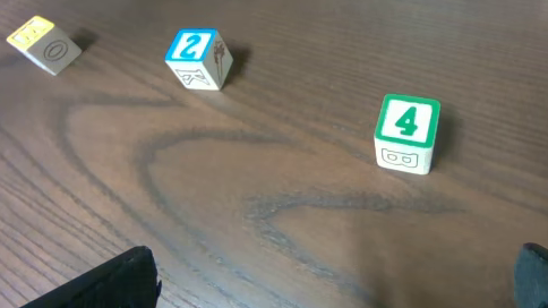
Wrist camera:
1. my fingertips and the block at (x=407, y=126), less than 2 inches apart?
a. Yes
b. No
b. No
